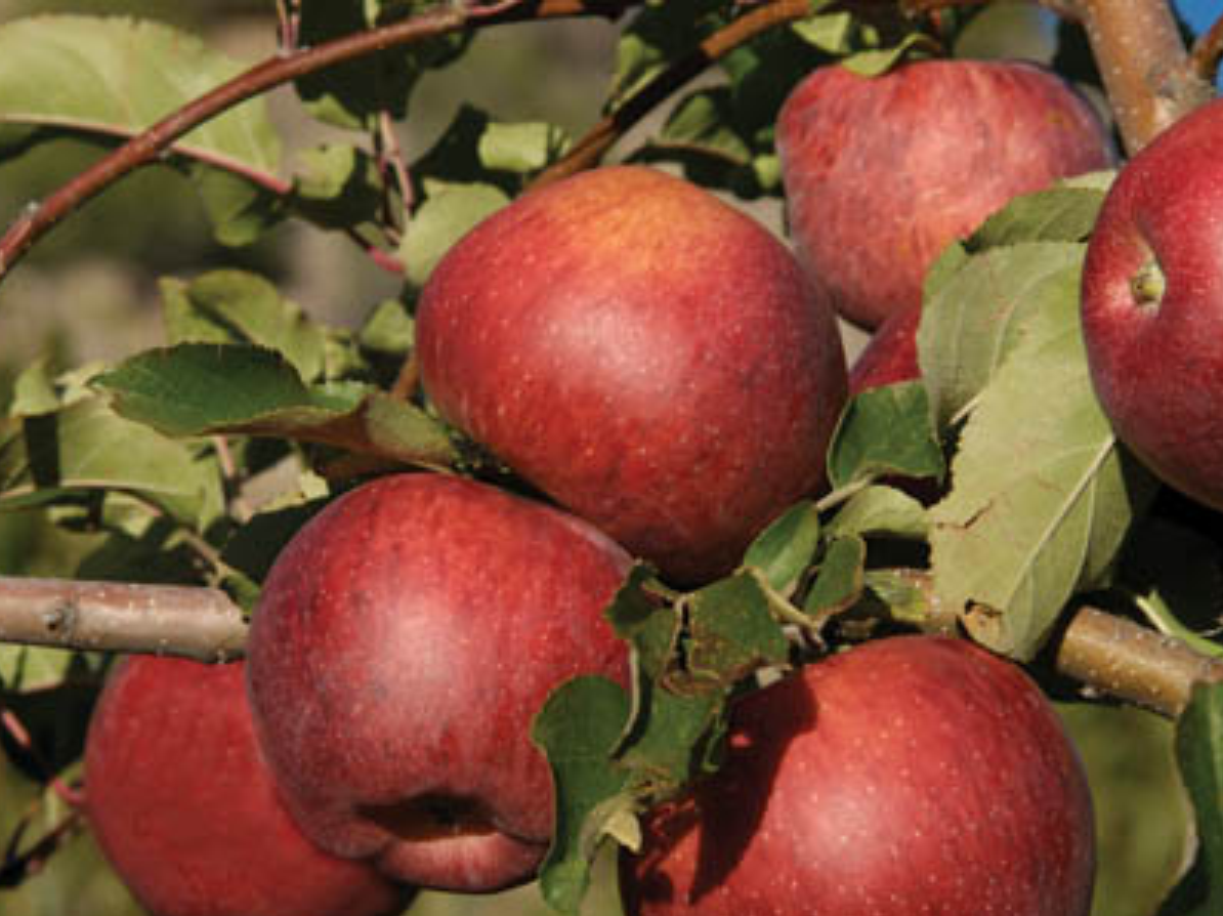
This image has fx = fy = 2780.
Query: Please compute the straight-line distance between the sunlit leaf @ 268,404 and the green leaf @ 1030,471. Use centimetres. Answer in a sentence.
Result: I'd say 12.8 centimetres.
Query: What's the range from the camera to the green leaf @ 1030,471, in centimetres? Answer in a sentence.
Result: The camera is 46.2 centimetres from the green leaf @ 1030,471.
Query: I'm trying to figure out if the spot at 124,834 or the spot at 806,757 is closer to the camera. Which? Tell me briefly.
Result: The spot at 806,757.
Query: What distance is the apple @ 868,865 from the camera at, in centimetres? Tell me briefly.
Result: About 46.3 centimetres from the camera.
